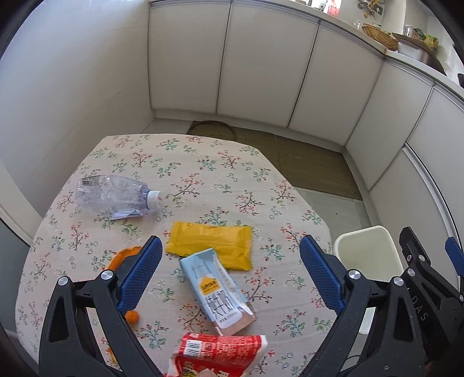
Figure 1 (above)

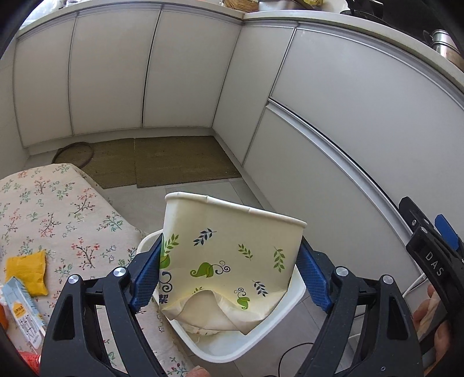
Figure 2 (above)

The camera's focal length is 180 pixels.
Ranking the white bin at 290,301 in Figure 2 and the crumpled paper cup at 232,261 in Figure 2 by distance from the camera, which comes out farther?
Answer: white bin
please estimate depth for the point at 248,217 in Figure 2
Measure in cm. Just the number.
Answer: 9.3
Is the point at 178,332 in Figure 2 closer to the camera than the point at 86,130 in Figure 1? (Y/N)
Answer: Y
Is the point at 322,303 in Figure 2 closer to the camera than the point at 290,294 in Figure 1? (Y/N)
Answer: Y
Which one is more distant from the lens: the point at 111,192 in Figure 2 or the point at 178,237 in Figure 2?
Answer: point at 111,192 in Figure 2
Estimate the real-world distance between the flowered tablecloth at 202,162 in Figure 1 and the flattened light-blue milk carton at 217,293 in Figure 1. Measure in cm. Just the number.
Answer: 26.7
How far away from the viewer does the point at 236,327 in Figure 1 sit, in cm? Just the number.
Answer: 17.1
